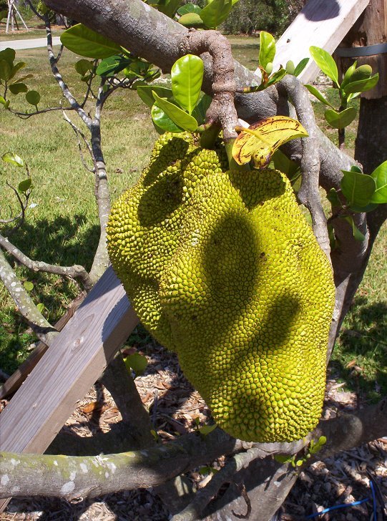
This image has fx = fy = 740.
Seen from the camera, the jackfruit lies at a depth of 1088mm.
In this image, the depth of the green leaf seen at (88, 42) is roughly 1133mm.
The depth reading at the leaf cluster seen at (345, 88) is 1212mm.
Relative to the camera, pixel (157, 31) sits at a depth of 1071mm.
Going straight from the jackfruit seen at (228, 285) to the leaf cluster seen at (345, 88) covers 394mm.
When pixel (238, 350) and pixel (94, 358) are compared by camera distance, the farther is pixel (94, 358).
